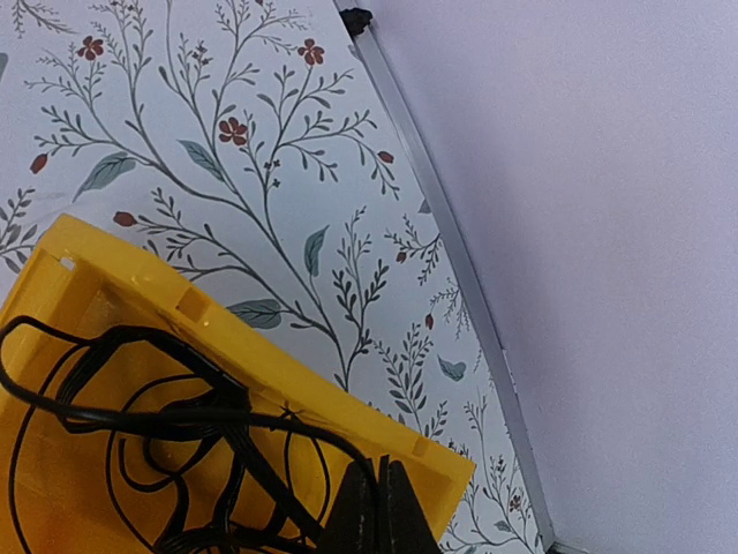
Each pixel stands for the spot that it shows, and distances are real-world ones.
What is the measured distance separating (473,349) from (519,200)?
0.342ft

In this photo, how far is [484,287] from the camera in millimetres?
292

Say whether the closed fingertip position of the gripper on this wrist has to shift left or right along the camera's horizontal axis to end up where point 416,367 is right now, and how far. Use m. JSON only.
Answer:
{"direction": "right", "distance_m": 0.026}

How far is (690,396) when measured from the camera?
18.6 centimetres

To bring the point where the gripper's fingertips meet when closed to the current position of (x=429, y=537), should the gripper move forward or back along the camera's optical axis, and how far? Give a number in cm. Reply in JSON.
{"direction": "back", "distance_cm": 3.4}

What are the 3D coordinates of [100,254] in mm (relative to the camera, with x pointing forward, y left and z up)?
(90, 74, 5)

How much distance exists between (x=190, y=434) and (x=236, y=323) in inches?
3.24

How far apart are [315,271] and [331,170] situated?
0.187 feet

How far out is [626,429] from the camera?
0.234 m

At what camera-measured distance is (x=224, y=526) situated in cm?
14.3

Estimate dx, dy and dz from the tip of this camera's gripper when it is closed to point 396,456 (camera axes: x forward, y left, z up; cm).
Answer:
(3.3, -0.7, -1.1)

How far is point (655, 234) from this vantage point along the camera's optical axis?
17.6 centimetres

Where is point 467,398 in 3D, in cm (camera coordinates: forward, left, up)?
(25.3, -6.6, -8.5)

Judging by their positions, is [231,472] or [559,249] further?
[559,249]

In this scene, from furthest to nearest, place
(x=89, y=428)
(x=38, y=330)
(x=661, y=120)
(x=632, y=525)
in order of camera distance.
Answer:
1. (x=632, y=525)
2. (x=661, y=120)
3. (x=89, y=428)
4. (x=38, y=330)

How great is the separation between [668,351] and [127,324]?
288 millimetres

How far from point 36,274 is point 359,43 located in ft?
0.793

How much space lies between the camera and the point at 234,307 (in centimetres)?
17.4

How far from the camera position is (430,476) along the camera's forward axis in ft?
0.440

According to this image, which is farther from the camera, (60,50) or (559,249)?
(559,249)

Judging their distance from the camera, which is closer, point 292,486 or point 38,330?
point 38,330

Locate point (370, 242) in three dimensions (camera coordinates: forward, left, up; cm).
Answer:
(21.9, 0.0, 1.8)

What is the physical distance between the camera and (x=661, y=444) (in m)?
0.213

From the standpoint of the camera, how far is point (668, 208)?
0.164 meters

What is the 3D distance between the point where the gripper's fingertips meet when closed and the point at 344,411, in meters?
0.026

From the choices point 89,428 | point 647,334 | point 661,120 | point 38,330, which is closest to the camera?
point 38,330

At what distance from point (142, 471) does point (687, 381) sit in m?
0.302
